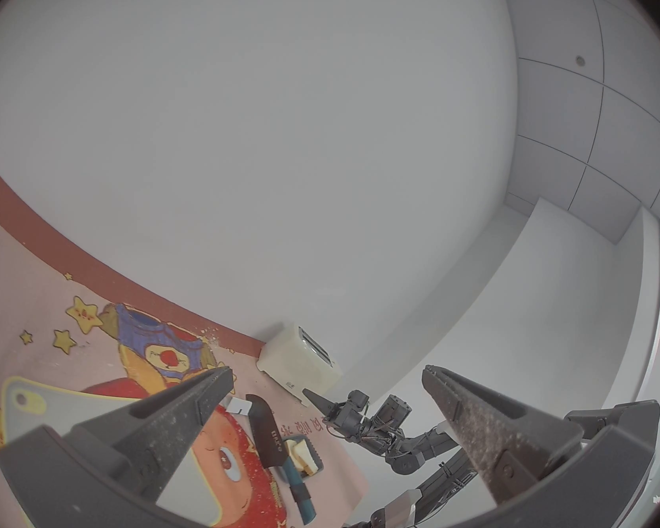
Operator: Is the spot at pixel column 491, row 165 in excess of 300 cm from the lens? True or false?
Robot: false
Operator: The spot at pixel column 182, row 256 is how far from the spot at pixel column 210, row 401 (cm)? Just the number.
Robot: 43.4
Operator: Is the camera more than 90 cm away from the spot at pixel column 385, row 335? True or false?
Robot: true
Operator: Which one's further back, the spot at pixel column 411, row 233 or the spot at pixel column 449, row 97?
Robot: spot at pixel column 411, row 233
Operator: So how far is the spot at pixel column 485, row 249 from the spot at pixel column 411, row 233 (cm)? Just the number.
Robot: 109.3
